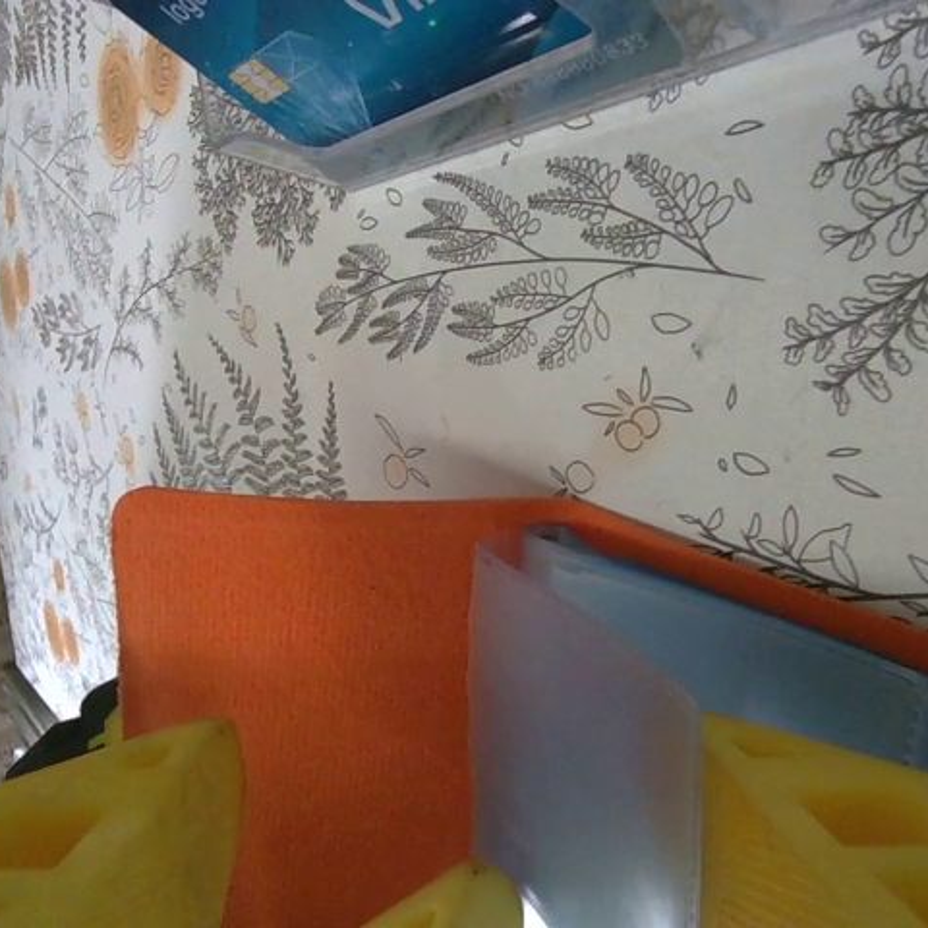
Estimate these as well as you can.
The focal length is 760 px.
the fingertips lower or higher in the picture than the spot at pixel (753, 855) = higher
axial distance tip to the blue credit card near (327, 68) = 75mm
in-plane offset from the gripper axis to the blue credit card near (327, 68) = left by 20mm; up by 79mm
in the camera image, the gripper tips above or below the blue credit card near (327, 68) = below
